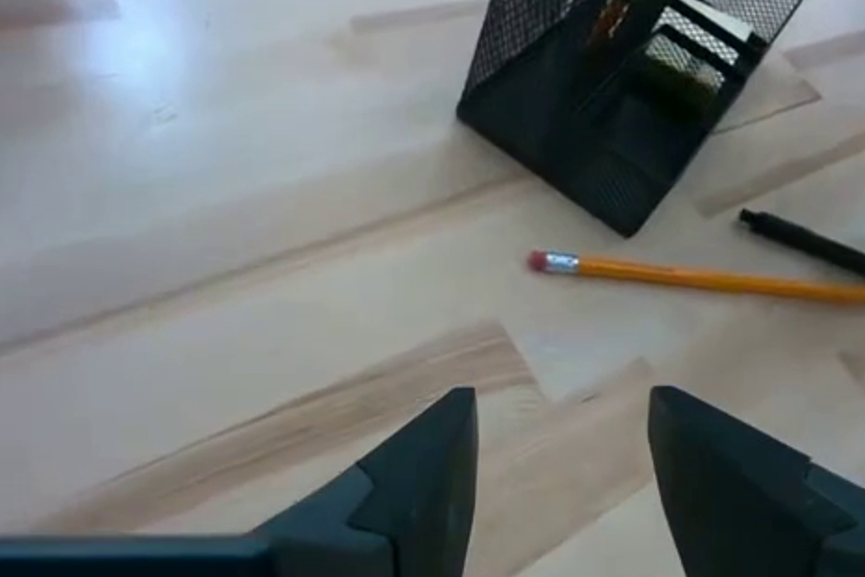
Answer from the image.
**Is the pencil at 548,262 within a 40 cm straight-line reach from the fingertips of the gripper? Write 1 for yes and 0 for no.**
1

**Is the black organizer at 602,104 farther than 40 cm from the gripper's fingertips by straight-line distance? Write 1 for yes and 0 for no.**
0

